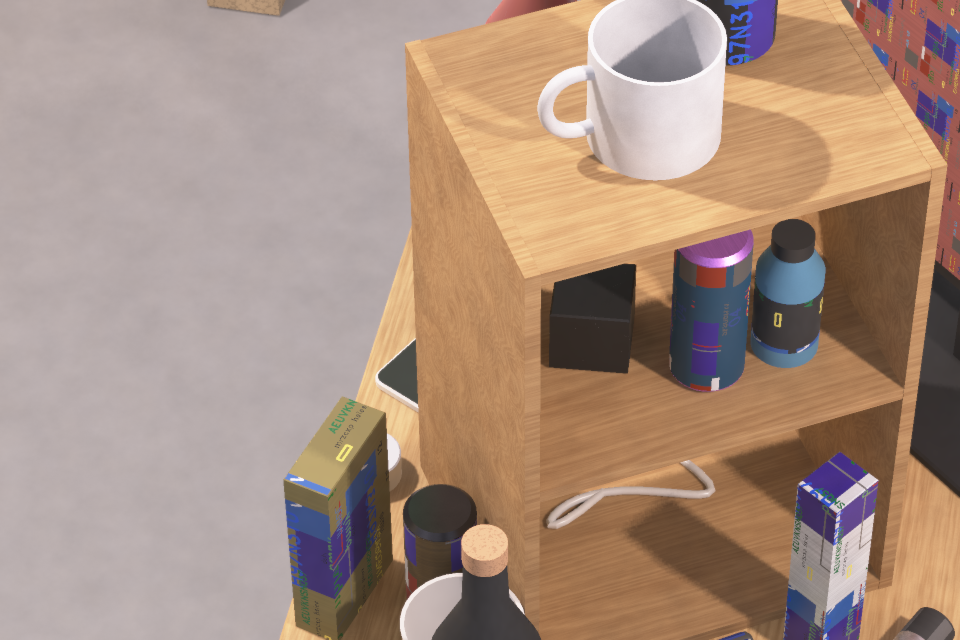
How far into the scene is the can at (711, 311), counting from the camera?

~2.23 metres.

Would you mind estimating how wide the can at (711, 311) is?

~0.05 metres.

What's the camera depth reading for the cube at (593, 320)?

~2.27 metres.

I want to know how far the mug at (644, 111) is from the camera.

~2.09 metres.

